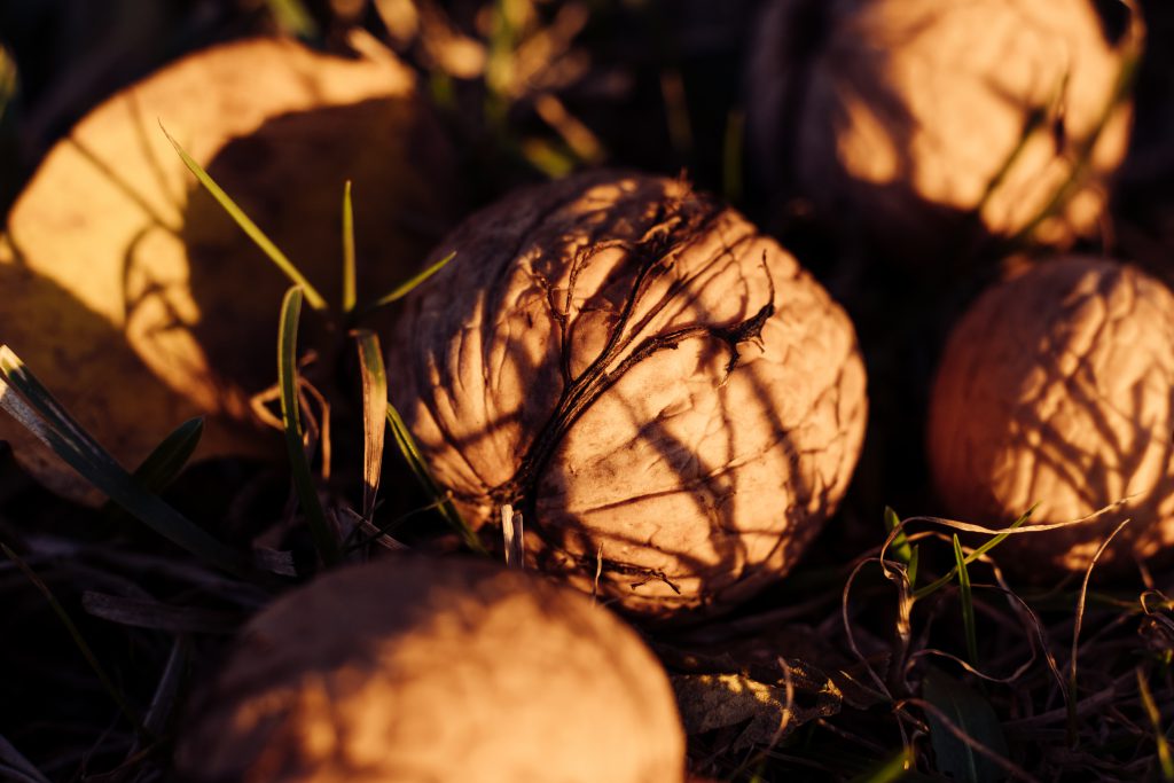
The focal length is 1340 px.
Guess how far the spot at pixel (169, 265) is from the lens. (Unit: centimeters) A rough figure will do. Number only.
12
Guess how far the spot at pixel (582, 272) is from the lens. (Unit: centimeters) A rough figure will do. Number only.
10
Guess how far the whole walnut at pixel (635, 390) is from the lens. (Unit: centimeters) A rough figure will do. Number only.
10
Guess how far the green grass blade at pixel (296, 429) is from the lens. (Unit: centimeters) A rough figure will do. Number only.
10
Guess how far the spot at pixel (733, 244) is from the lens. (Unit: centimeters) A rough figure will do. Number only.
10
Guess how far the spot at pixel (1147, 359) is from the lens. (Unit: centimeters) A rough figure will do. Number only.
11
